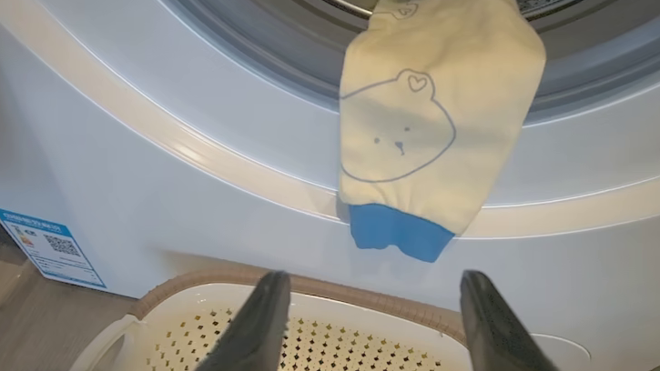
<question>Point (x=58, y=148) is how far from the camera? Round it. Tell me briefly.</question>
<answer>I'd say 31 centimeters.</answer>
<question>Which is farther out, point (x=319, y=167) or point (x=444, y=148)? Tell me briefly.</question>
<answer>My answer is point (x=319, y=167).</answer>
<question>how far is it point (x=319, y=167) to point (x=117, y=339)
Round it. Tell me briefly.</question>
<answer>20 centimeters or so.</answer>
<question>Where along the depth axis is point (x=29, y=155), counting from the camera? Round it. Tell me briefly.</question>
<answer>It's about 33 centimeters away.</answer>
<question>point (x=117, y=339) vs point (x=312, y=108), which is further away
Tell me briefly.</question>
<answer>Point (x=117, y=339) is more distant.</answer>
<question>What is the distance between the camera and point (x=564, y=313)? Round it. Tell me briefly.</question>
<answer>Roughly 32 centimeters.</answer>
